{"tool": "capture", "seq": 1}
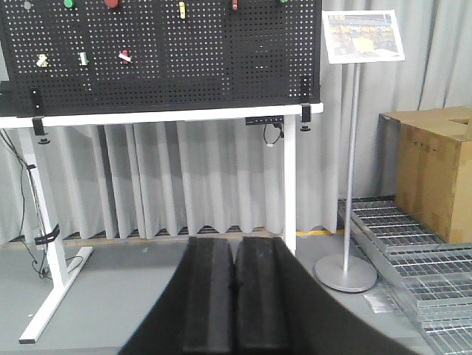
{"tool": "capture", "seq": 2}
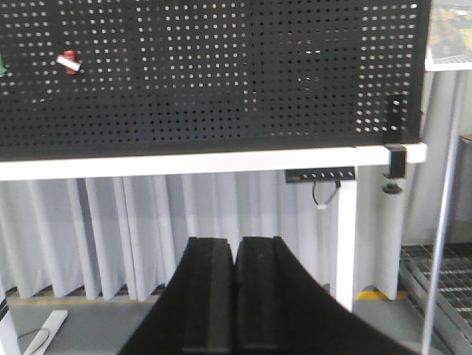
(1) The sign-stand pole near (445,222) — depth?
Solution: Approximately 1.02 m.
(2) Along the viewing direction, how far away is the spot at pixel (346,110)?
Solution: Approximately 0.68 m.
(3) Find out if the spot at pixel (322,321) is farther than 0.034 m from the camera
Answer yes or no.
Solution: Yes.
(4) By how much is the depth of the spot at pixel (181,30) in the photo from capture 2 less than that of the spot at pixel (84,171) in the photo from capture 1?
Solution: 1.38 m.
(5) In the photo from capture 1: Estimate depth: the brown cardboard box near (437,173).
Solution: Approximately 1.59 m.
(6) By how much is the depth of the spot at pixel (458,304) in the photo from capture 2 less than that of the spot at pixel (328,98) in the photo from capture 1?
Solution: 0.59 m.
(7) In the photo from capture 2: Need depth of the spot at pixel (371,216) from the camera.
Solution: Approximately 1.48 m.
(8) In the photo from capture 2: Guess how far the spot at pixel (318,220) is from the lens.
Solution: Approximately 1.49 m.
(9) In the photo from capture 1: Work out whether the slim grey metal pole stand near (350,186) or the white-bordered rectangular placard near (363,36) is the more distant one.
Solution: The slim grey metal pole stand.
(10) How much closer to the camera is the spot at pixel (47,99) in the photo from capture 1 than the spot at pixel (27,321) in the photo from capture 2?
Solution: 0.34 m.
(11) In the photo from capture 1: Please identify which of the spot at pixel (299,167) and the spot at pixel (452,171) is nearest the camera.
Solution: The spot at pixel (452,171).
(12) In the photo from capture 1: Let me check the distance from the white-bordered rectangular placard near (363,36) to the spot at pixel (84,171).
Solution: Approximately 1.52 m.
